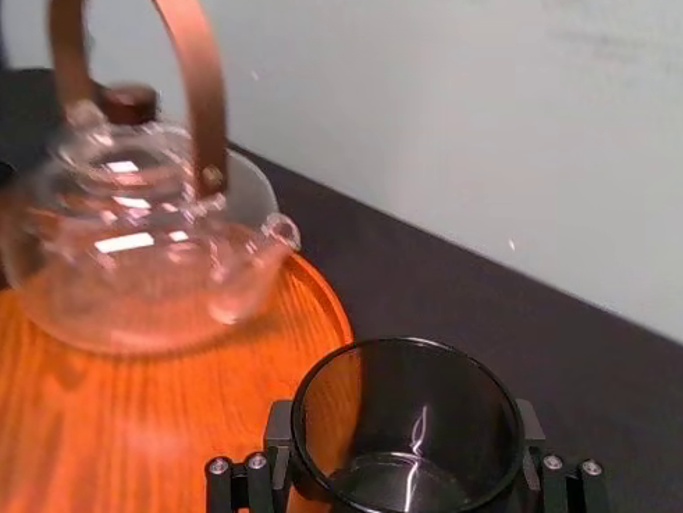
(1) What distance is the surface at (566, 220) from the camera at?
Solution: 36.7 centimetres or so.
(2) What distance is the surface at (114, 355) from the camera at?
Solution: 30.0 centimetres or so.
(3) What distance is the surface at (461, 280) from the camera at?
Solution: 38.6 centimetres or so.
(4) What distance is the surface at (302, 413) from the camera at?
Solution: 17.0 centimetres or so.
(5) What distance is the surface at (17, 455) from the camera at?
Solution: 24.4 centimetres or so.
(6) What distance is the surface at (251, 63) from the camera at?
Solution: 53.3 centimetres or so.
